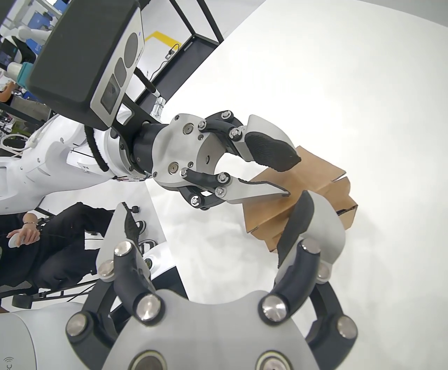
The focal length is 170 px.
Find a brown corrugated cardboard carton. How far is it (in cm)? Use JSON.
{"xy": [266, 219], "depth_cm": 15.0}
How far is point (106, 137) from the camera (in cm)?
18.2
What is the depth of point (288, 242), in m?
0.088
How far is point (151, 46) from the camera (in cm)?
199.4
